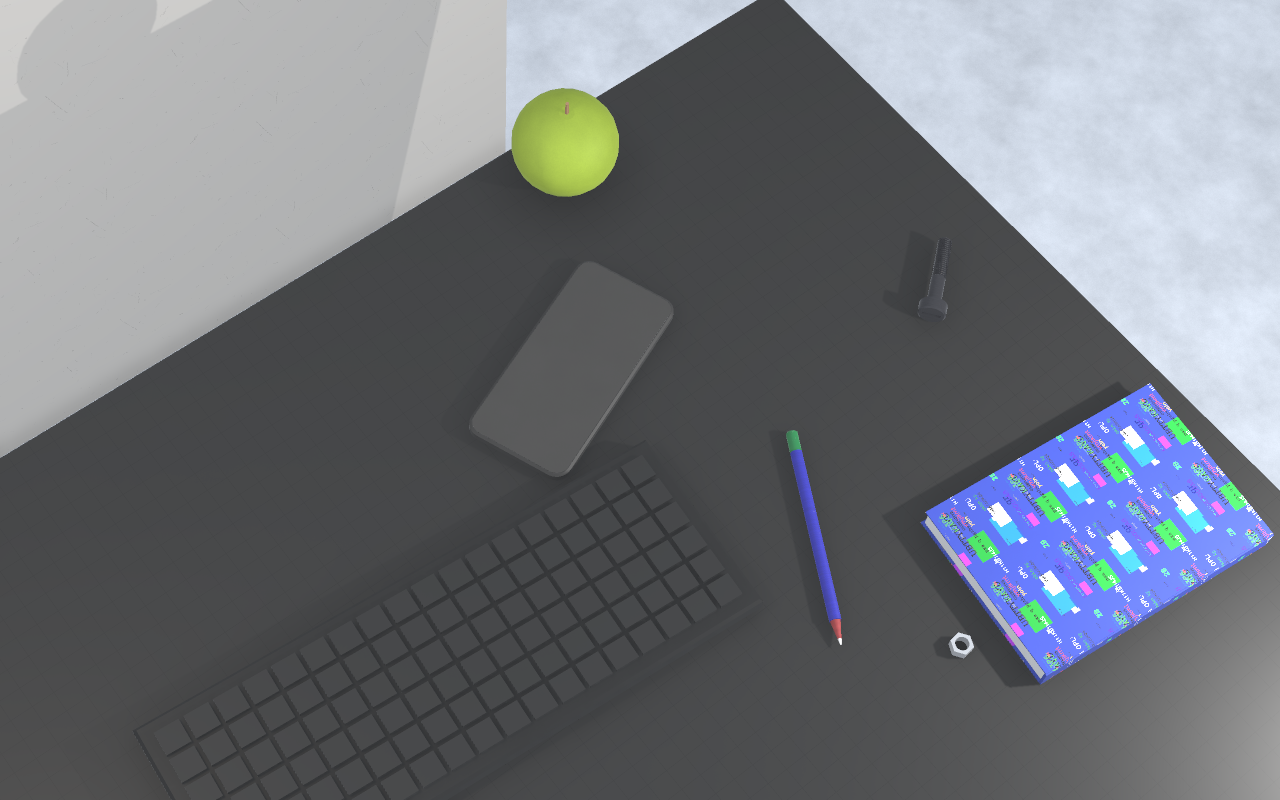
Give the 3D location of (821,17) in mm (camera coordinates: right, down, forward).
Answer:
(203, -429, 2198)

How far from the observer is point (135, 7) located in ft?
5.003

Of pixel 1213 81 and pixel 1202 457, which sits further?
pixel 1213 81

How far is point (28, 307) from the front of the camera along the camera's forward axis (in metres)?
1.728

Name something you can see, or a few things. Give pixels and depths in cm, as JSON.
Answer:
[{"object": "phone", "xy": [571, 370], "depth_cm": 126.9}, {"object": "nut", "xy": [965, 640], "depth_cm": 120.4}]

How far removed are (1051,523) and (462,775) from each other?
399 mm

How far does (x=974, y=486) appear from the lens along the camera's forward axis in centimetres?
123.9

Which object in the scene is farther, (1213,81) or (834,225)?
(1213,81)

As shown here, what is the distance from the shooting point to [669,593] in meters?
1.194

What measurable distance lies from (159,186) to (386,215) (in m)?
0.339

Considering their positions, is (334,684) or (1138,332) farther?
(1138,332)

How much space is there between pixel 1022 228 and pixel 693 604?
1016 mm

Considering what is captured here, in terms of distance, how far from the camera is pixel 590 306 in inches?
50.88

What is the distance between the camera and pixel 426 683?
45.45 inches

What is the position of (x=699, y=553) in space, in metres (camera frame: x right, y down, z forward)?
(0.037, 0.095, 1.208)

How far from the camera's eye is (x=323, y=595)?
3.917 feet

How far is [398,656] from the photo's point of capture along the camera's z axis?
3.809 ft

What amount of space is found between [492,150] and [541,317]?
810 mm
